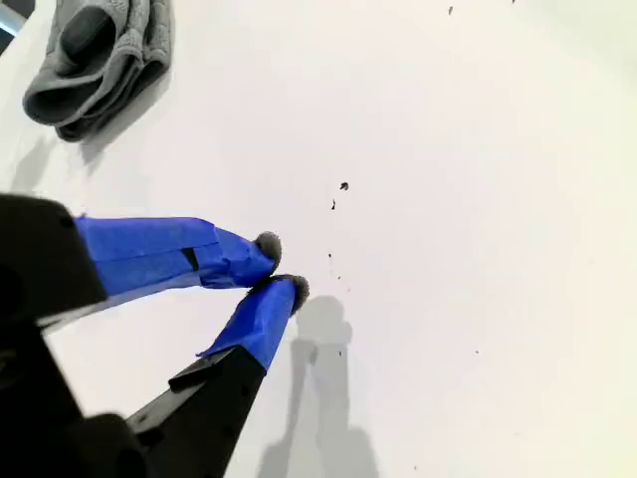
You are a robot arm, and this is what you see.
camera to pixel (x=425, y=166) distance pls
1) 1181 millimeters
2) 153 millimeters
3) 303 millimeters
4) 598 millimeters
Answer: 2
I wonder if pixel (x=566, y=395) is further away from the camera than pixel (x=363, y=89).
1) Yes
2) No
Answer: 2
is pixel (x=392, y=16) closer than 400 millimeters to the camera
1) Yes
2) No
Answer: 1
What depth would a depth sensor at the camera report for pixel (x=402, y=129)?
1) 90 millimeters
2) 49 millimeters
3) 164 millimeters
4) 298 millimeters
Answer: 3
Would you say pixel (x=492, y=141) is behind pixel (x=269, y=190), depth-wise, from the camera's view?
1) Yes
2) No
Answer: 2
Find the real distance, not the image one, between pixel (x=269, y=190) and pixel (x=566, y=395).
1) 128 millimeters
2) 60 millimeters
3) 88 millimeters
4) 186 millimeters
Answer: 1
